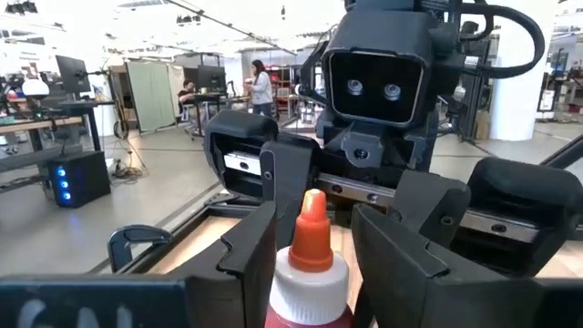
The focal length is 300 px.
In the wrist view, how should the gripper be shifted to sit in line with the white cap at (311, 287)?
Answer: To point right at the white cap at (311, 287), I need to shift 4 mm left and 10 mm down.
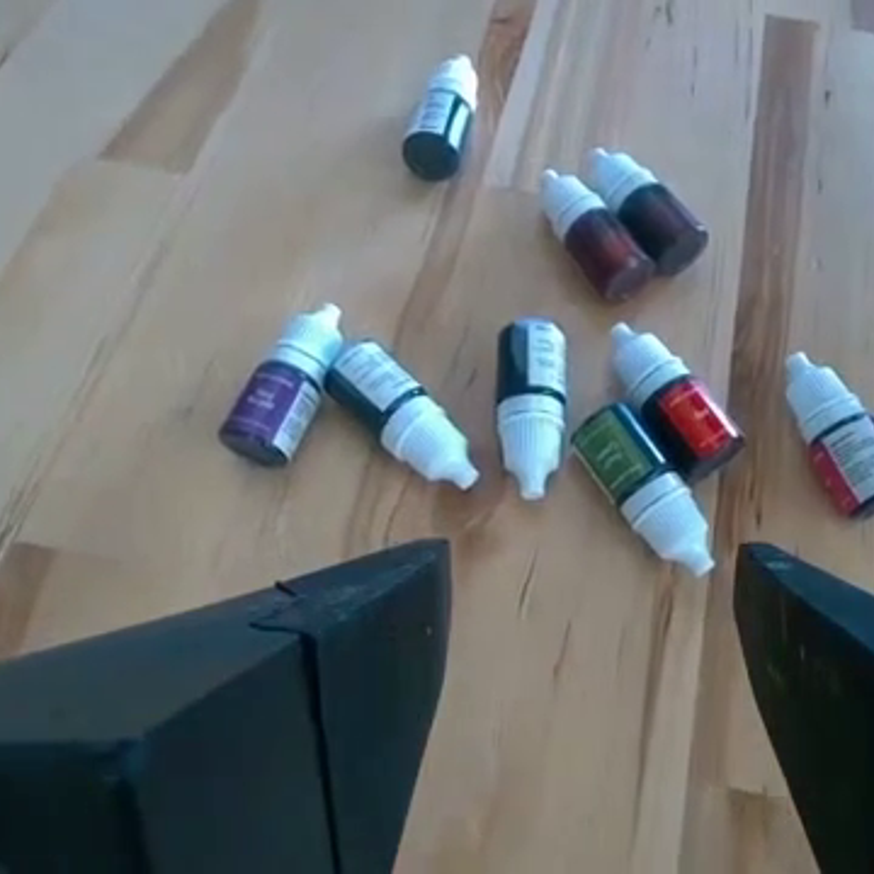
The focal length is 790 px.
In the wrist view, how should the gripper be shifted to sit in line with the lone outlier bottle?
Answer: To point right at the lone outlier bottle, I need to shift 40 mm left and 64 mm up.
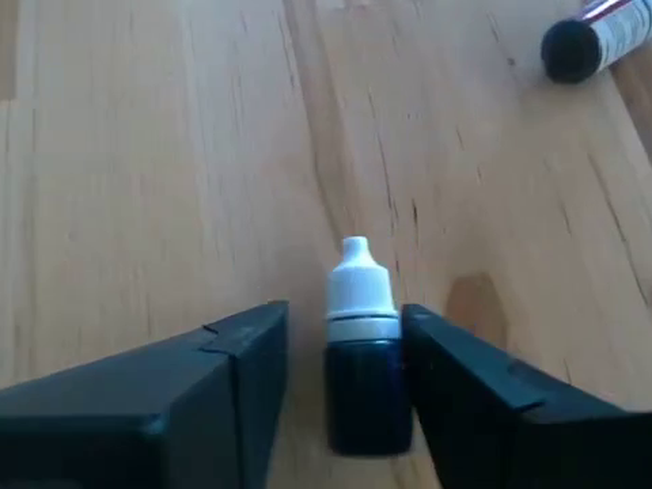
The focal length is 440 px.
In the wrist view, how should the gripper be shifted to sit in line with the black-capped tube?
Answer: To point right at the black-capped tube, I need to shift 73 mm right and 69 mm up.
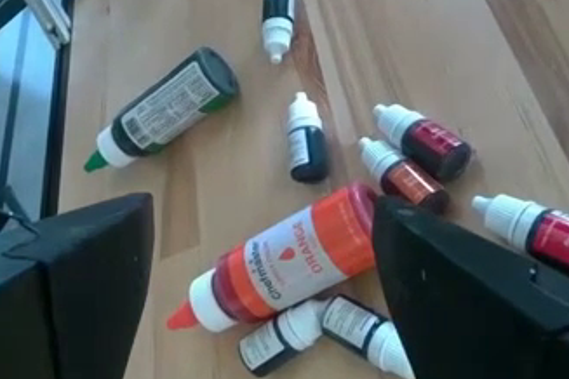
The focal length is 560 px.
In the wrist view, how should the gripper be shifted to sit in line with the large orange tube at (284, 254)?
Answer: To point right at the large orange tube at (284, 254), I need to shift 18 mm right and 81 mm down.
